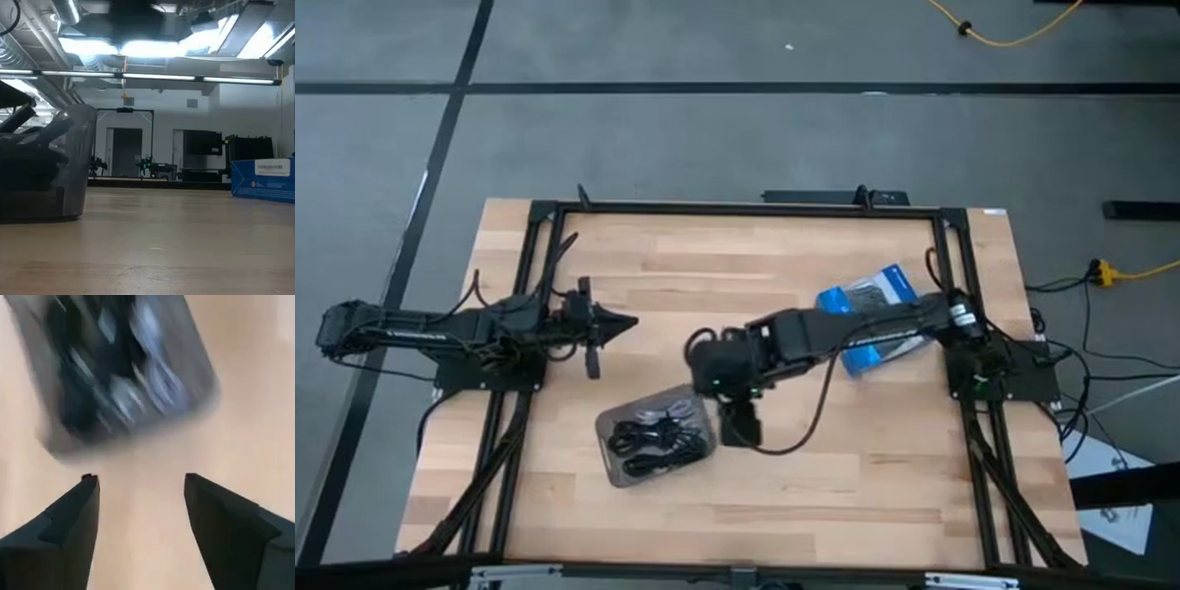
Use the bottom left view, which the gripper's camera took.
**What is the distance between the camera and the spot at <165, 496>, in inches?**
Its depth is about 10.7 inches.

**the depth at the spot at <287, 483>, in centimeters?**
It's 26.7 centimeters away.

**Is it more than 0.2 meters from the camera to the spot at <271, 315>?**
yes

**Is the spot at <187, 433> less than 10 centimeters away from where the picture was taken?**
no

